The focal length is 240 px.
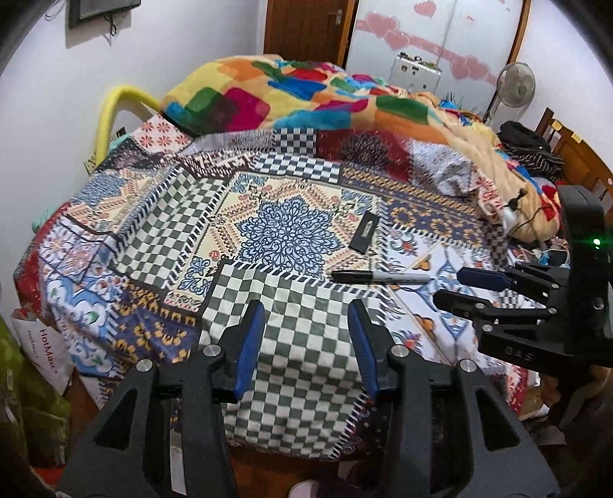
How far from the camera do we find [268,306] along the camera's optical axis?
0.239 m

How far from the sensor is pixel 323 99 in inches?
21.61

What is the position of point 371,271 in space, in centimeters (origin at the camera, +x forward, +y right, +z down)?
(27.1, 7.6, 2.8)

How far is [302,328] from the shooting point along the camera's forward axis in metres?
0.229

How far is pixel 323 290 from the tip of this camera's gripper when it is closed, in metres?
0.129

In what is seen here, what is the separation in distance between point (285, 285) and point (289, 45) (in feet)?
9.239

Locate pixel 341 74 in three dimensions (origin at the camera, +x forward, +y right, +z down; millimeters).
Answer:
(766, 140, -703)

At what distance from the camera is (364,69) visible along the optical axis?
1525mm

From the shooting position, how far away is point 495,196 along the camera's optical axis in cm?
37.7

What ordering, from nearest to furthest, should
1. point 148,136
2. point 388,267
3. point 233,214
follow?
point 388,267 < point 233,214 < point 148,136

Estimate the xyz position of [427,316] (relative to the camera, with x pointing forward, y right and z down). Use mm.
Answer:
(248, 145, 83)

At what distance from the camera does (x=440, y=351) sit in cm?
22.3

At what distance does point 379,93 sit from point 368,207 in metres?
0.671

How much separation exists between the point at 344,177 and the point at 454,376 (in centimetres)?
35.6

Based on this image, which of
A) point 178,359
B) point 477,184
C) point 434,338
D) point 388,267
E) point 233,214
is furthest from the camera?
point 477,184

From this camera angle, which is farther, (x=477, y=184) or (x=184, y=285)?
(x=477, y=184)

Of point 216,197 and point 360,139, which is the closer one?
point 216,197

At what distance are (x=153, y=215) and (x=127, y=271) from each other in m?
0.096

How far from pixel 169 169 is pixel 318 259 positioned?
0.954ft

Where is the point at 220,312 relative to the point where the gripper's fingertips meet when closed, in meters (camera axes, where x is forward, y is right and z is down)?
(0.099, -0.091, 0.034)

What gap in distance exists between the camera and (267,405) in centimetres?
21.9

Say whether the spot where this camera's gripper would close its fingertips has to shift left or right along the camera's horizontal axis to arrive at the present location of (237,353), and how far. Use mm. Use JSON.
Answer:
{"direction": "left", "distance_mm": 26}

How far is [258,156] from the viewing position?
0.404m

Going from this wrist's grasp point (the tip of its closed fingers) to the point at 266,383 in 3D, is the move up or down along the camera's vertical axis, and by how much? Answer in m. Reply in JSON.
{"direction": "down", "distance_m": 0.113}

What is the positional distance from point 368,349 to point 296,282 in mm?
181

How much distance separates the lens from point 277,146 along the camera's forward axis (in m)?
0.495

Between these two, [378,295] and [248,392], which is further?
[378,295]
